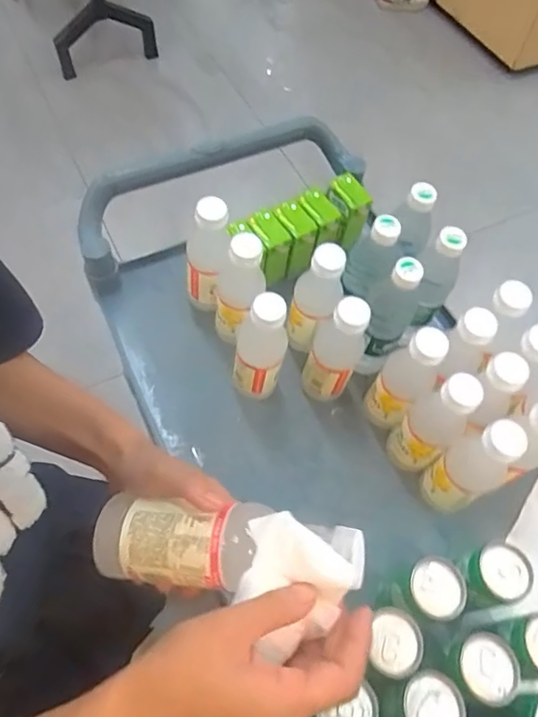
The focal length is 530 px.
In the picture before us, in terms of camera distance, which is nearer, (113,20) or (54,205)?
(54,205)

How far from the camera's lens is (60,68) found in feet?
7.46

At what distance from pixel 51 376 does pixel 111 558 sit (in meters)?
0.17

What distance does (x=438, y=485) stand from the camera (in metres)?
0.66

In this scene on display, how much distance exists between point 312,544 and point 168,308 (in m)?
0.53

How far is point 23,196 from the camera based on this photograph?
1836 mm

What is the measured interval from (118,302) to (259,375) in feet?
0.92

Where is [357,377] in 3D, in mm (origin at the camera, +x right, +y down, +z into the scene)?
(132, 28, 793)

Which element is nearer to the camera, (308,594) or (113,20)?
(308,594)

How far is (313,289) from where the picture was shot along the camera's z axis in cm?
71.1

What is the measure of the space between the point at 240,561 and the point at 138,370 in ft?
1.41

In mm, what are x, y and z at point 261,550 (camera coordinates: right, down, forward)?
(-5, 132, 369)

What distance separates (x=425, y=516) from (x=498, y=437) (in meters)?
0.19

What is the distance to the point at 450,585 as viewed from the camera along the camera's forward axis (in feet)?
1.72

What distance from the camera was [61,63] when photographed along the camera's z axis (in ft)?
7.55

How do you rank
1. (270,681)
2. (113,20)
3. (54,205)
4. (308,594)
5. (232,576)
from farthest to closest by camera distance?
(113,20) → (54,205) → (232,576) → (308,594) → (270,681)

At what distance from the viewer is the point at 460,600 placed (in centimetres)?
51.7

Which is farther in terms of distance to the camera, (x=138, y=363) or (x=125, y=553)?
(x=138, y=363)

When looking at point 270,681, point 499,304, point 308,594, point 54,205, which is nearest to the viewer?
point 270,681

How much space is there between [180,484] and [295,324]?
0.40 metres

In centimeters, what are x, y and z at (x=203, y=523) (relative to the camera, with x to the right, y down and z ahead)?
(-4.8, 12.0, 39.0)

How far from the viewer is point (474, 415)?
2.203 ft

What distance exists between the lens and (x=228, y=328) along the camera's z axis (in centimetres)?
75.1
